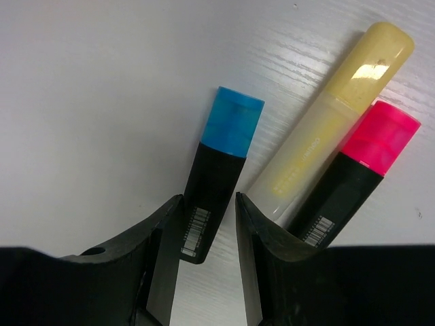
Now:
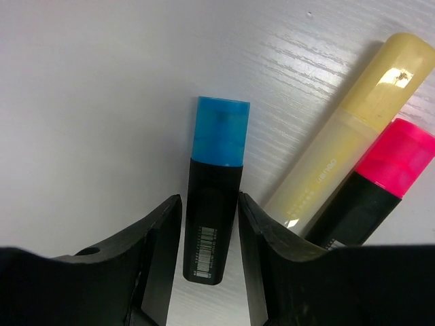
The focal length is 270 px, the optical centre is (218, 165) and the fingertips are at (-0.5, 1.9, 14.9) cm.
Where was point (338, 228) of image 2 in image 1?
[325, 205]
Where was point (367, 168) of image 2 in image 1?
[351, 148]
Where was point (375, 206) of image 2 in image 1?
[359, 183]
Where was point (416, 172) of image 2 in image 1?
[397, 151]
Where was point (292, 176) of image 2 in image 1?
[279, 155]
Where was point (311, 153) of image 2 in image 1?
[297, 134]
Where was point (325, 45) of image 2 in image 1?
[311, 34]
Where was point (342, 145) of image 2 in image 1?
[326, 126]
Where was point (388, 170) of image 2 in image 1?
[371, 150]
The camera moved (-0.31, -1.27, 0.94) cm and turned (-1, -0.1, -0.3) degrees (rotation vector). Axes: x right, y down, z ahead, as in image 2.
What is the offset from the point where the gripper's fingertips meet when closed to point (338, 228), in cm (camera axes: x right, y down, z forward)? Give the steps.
Match in image 1: (325, 205)
Lens distortion: small
Corrected for the turn = (325, 205) rotated by (1, 0.1, 0.3) degrees = (325, 201)
Parallax in y = 201 - 228 = -27 px
Pixels from centre = 201 - 165 = 36 px
Depth = (focal length · move down - pixels from centre · move ahead) / parallax = (270 · (-1.27) - 36 · 0.94) / (-27) = (-342.9 - 33.84) / (-27) = -376.74 / (-27) = 14.0 cm
Right of the camera = (x - centre x) · depth / focal length = (338 - 218) · 14.0 / 270 = 6.2 cm
Down from the camera = (y - centre y) · depth / focal length = (228 - 165) · 14.0 / 270 = 3.3 cm
Offset = (right, down, depth) - fingertips = (6.2, 3.3, 14.0) - (-0.5, 1.9, 14.9) = (6.7, 1.4, -0.9) cm
If I closed now, would that point be between the fingertips? no
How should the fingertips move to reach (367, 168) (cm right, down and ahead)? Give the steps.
Match in image 1: (351, 148)
Lens distortion: small
Corrected for the turn = (351, 148) rotated by (1, 0.1, 0.3) degrees = (352, 144)
Parallax in y = 144 - 168 = -24 px
Pixels from centre = 144 - 165 = -21 px
Depth = (focal length · move down - pixels from centre · move ahead) / parallax = (270 · (-1.27) - (-21) · 0.94) / (-24) = (-342.9 - (-19.74)) / (-24) = -323.16 / (-24) = 13.5 cm
Right of the camera = (x - centre x) · depth / focal length = (367 - 218) · 13.5 / 270 = 7.5 cm
Down from the camera = (y - centre y) · depth / focal length = (168 - 165) · 13.5 / 270 = 0.1 cm
Offset = (right, down, depth) - fingertips = (7.5, 0.1, 13.5) - (-0.5, 1.9, 14.9) = (8.0, -1.8, -1.4) cm
If I closed now, would that point be between the fingertips? no
